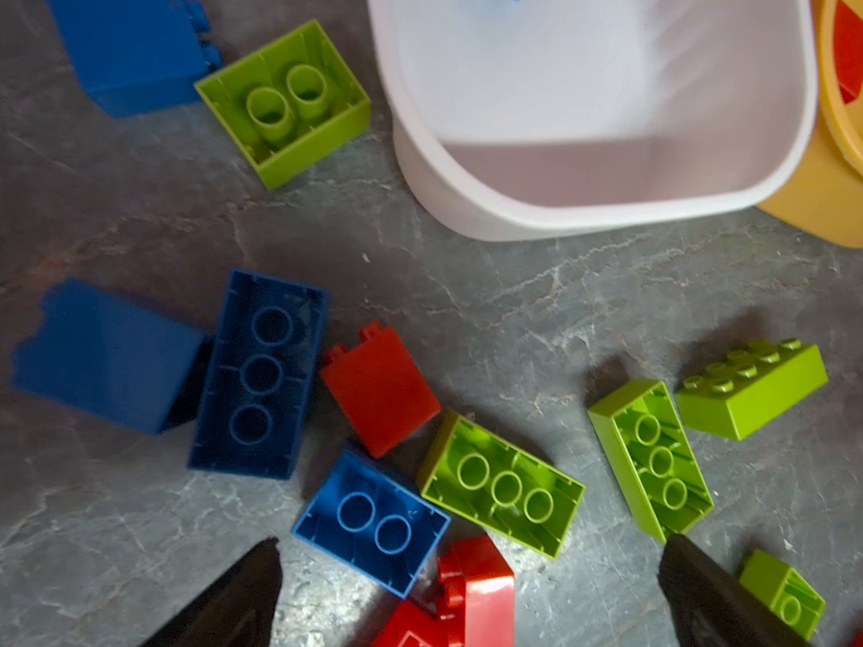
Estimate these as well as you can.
[INFO] end effector lateral offset to the green brick located at x=637, y=423 (millimetres; use signs: + is right): +76
[INFO] the solid blue brick located at x=375, y=525 lateral offset from jaws (millimetres; positive means right): -35
[INFO] forward gap from fingertips along the gripper's pointing direction to the green brick located at x=637, y=423 (millimetres): 77
[INFO] sensor-to-solid blue brick located at x=375, y=525 distance (millimetres): 145
